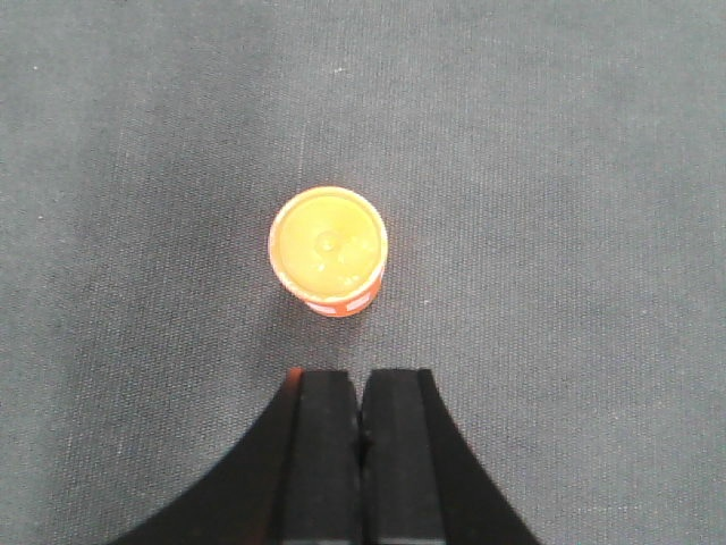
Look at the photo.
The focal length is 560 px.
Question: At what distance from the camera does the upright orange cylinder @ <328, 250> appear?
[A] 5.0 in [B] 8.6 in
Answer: [B]

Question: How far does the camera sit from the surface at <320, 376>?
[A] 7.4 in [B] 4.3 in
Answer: [B]

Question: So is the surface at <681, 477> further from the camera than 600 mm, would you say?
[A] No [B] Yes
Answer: [A]

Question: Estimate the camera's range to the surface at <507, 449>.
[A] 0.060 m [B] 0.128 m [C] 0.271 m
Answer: [C]

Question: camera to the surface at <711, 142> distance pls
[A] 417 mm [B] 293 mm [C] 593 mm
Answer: [B]

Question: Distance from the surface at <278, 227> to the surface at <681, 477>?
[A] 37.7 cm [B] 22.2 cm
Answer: [B]

